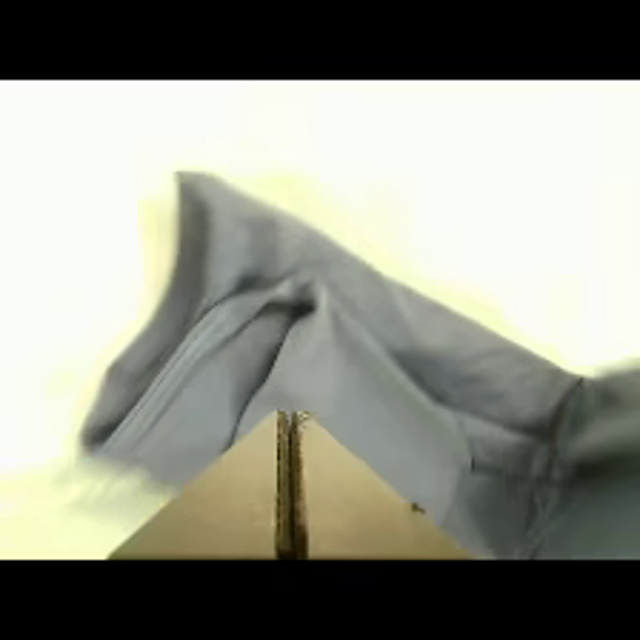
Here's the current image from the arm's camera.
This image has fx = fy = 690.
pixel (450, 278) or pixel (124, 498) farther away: pixel (450, 278)
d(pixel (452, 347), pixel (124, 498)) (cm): 24
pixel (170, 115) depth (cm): 39
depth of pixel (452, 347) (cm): 48
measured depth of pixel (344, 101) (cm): 44
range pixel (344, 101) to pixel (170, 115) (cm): 12
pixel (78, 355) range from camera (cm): 37
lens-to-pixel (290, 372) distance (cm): 43
